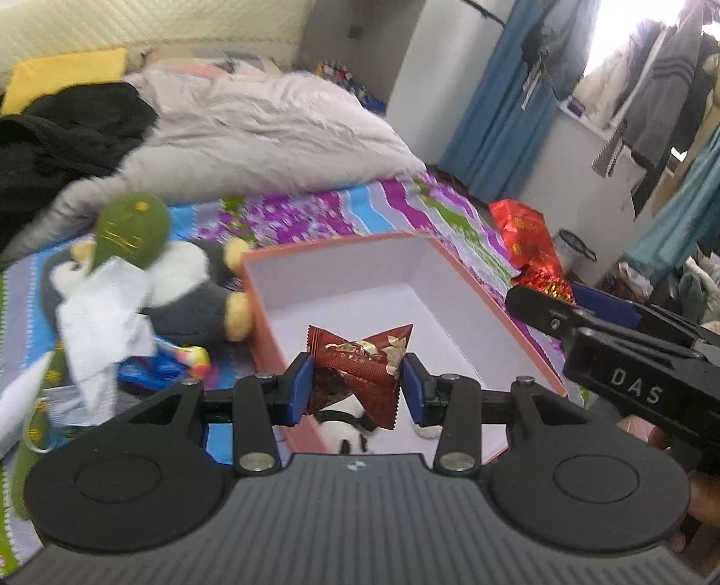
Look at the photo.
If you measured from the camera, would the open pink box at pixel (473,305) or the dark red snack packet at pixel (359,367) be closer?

the dark red snack packet

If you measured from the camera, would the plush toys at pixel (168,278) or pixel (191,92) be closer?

the plush toys at pixel (168,278)

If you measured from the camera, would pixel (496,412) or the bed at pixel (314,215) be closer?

pixel (496,412)

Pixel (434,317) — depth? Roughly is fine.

0.57 m

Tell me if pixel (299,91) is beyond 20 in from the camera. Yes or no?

yes

